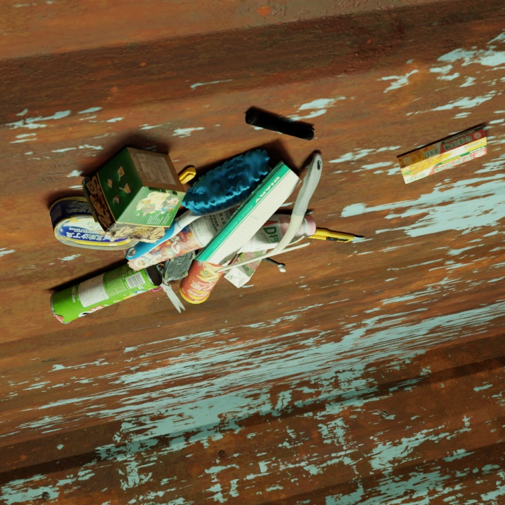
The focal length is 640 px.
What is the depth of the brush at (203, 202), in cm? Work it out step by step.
Edge pixels: (126, 252), (270, 167)
Actual span parallel to the image plane ≈ 28.1 cm
Apparent span = √((270 - 126)² + (252 - 167)²) = 167 px
Distance = focal length · actual span / apparent span = 640 · 28.1 / 167 = 107.7 cm
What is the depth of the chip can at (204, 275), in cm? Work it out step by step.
Edge pixels: (182, 297), (235, 253)
Actual span parallel to the image plane ≈ 14.7 cm
Apparent span = √((235 - 182)² + (297 - 253)²) = 69 px
Distance = focal length · actual span / apparent span = 640 · 14.7 / 69 = 136.3 cm
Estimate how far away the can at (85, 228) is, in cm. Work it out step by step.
Edge pixels: (62, 197), (124, 249)
Actual span parallel to the image plane ≈ 13.3 cm
Apparent span = √((124 - 62)² + (249 - 197)²) = 81 px
Distance = focal length · actual span / apparent span = 640 · 13.3 / 81 = 105.1 cm
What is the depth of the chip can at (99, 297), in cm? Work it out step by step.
Edge pixels: (51, 310), (157, 270)
Actual span parallel to the image plane ≈ 23.5 cm
Apparent span = √((157 - 51)² + (310 - 270)²) = 113 px
Distance = focal length · actual span / apparent span = 640 · 23.5 / 113 = 133.1 cm
